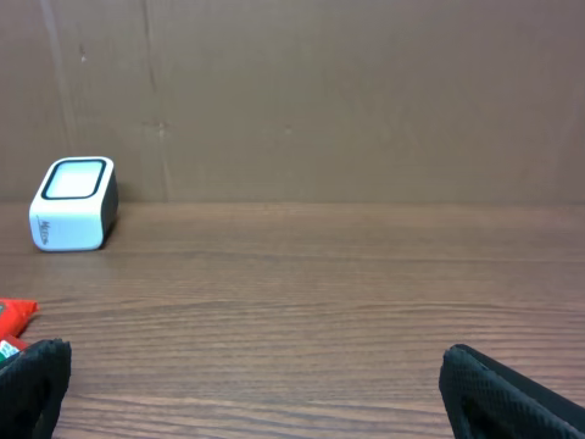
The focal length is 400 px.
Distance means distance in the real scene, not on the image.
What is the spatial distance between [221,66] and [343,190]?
260 mm

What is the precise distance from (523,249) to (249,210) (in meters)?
0.369

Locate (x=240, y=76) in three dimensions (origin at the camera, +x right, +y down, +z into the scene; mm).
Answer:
(-74, -202, 550)

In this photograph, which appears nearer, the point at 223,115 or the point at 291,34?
the point at 291,34

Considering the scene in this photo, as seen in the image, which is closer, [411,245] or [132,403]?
[132,403]

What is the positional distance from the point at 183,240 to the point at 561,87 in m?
0.553

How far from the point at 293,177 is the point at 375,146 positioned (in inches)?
5.16

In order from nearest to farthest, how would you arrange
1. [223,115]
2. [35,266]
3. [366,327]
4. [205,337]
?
[205,337], [366,327], [35,266], [223,115]

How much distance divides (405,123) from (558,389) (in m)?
0.378

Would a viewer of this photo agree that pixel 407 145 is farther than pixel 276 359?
Yes

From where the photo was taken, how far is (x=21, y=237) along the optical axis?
1.675 feet

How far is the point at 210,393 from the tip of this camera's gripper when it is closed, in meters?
0.236

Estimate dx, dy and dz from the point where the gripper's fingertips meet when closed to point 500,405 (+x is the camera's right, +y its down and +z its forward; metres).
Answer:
(0.048, 0.000, -0.018)

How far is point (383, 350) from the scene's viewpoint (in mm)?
352

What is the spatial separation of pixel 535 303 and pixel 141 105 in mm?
549

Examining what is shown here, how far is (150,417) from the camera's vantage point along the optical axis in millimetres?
278

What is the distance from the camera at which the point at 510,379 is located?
76mm

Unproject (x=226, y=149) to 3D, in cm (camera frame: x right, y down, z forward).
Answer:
(-10.2, -10.7, 59.6)

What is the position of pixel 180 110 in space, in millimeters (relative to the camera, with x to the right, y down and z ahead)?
(-165, -161, 568)

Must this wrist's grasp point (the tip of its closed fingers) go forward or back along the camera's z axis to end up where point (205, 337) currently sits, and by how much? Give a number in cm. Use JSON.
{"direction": "forward", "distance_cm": 26.1}

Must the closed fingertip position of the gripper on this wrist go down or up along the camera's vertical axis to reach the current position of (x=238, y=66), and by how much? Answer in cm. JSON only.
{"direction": "up", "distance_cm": 24.8}

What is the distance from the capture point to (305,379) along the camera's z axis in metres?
0.319

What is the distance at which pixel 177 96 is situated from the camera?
559 millimetres

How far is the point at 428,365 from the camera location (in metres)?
0.341

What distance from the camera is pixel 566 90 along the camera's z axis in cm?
57.4

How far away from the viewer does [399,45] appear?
54.0cm

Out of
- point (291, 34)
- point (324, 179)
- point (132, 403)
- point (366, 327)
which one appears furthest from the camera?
point (324, 179)
